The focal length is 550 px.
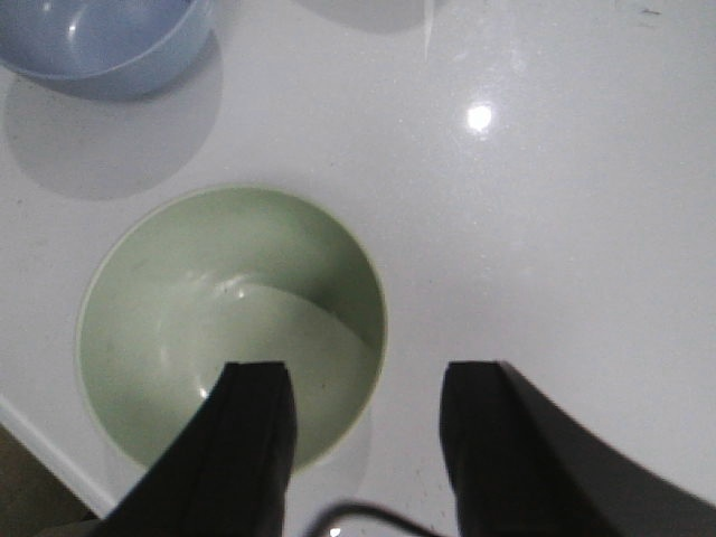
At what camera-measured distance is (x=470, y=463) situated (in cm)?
8.6

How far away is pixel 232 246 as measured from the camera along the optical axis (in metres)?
0.275

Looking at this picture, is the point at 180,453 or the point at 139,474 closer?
the point at 180,453

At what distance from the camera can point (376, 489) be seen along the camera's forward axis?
264mm

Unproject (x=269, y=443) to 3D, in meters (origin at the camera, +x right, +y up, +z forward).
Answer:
(-0.013, -0.029, 0.086)

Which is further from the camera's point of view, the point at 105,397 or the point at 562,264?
the point at 562,264

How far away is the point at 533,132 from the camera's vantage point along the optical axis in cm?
31.0

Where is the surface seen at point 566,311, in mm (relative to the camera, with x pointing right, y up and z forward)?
(108, -28, 281)

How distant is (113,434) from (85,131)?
0.193 metres

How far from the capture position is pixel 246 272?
0.283 meters

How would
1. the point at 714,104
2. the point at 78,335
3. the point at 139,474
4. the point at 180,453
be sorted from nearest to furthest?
the point at 180,453, the point at 78,335, the point at 139,474, the point at 714,104

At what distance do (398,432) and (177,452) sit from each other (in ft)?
0.659

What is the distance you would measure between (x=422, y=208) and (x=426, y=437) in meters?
0.119

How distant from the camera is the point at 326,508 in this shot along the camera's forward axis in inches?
10.36

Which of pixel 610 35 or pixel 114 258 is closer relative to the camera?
pixel 114 258

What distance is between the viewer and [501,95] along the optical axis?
0.319 m

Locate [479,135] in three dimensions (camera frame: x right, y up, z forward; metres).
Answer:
(0.071, 0.068, 0.313)

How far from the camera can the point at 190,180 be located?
12.56 inches

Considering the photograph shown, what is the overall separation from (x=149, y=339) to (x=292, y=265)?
7.7cm

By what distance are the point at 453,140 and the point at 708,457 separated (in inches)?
7.87

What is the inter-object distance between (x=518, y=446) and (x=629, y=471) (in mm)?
16

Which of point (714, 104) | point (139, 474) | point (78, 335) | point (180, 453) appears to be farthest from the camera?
point (714, 104)

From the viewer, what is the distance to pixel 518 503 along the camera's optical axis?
0.250ft
